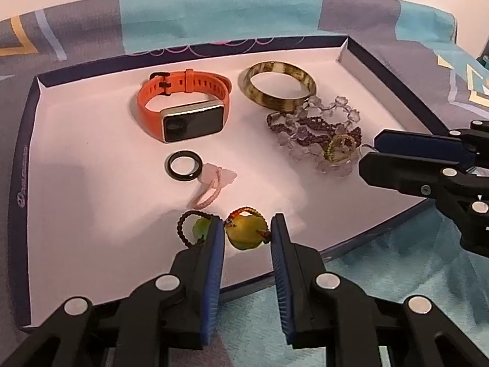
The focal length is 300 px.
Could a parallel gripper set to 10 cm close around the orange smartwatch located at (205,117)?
Yes
